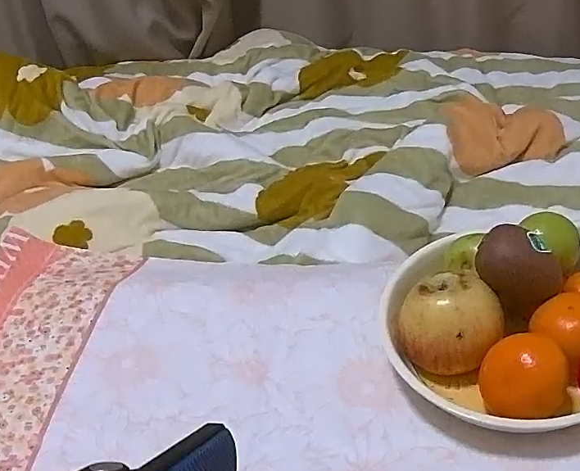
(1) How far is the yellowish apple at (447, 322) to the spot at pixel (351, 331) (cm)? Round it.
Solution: 10
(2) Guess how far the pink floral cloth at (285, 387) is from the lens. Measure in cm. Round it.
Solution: 43
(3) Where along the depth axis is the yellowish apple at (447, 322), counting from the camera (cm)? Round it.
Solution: 38
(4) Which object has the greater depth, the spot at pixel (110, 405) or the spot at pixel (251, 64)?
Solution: spot at pixel (251, 64)
